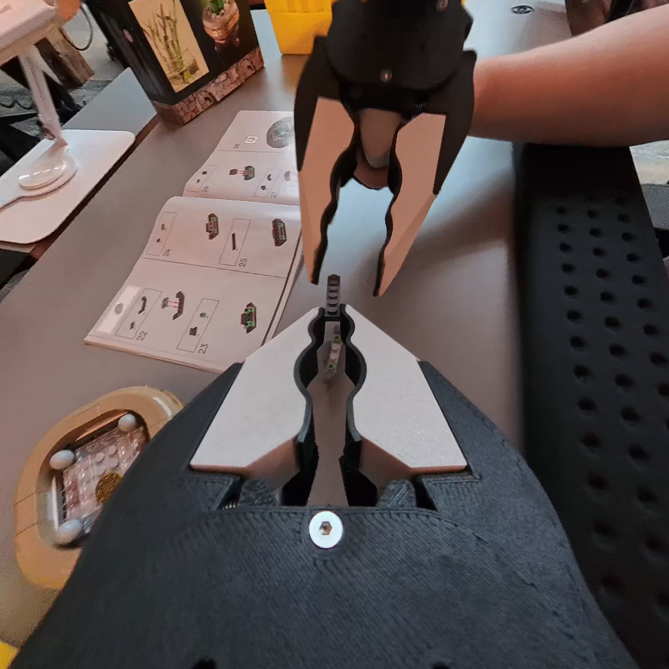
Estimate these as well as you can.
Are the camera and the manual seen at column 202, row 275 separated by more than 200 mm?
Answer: Yes.
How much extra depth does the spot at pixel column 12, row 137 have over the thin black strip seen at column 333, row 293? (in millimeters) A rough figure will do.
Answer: Depth difference is 1255 mm.
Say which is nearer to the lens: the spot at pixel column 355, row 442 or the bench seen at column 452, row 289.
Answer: It's the spot at pixel column 355, row 442.
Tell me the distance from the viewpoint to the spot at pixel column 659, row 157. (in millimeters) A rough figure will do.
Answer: The spot at pixel column 659, row 157 sits about 1265 mm away.
